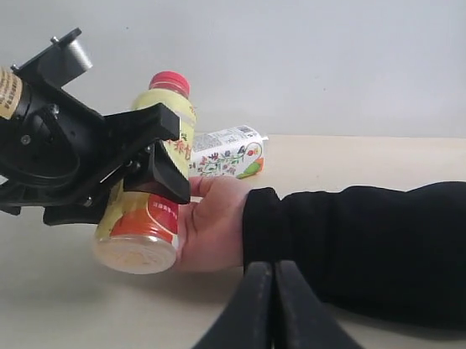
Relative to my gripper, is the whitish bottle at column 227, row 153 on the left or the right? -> To center on the whitish bottle at column 227, row 153, the arm must translate left.
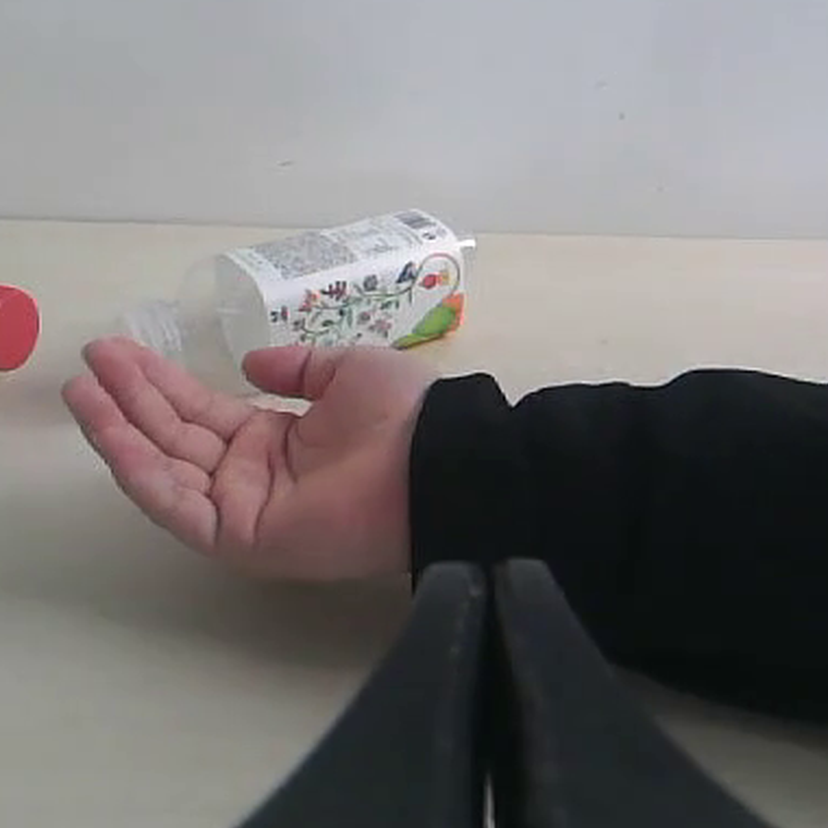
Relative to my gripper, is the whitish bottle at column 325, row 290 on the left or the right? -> To center on the whitish bottle at column 325, row 290, the arm must translate left.
